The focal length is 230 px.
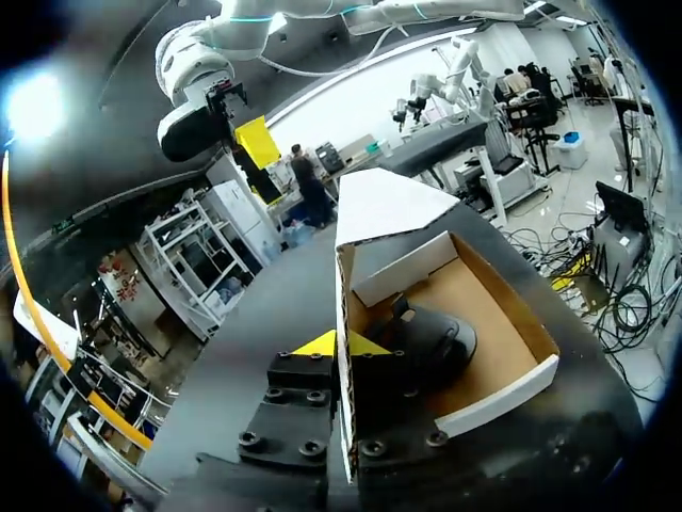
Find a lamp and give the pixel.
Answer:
[32,107]

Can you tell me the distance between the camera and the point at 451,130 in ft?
4.12

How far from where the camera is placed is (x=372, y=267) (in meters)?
0.36

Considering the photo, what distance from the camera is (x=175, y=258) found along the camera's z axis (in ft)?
8.07

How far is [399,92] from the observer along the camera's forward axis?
3.75 meters

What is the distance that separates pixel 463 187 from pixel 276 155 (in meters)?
2.18

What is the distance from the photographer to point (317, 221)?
15.176ft

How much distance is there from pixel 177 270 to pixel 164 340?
1394 mm

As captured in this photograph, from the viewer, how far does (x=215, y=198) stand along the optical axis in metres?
3.64

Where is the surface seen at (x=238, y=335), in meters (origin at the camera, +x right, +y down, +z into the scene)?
(-0.231, 0.188, 0.434)

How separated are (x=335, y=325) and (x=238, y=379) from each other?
18.9 centimetres

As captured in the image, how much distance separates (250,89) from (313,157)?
2080 mm

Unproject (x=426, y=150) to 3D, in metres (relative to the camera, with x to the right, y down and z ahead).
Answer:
(0.483, -0.572, 1.143)

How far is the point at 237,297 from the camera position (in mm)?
3008

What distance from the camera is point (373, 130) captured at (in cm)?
422.7

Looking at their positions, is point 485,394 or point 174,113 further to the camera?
point 174,113

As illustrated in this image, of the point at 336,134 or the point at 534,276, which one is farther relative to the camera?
the point at 336,134

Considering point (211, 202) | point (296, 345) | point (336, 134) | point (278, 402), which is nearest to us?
point (278, 402)
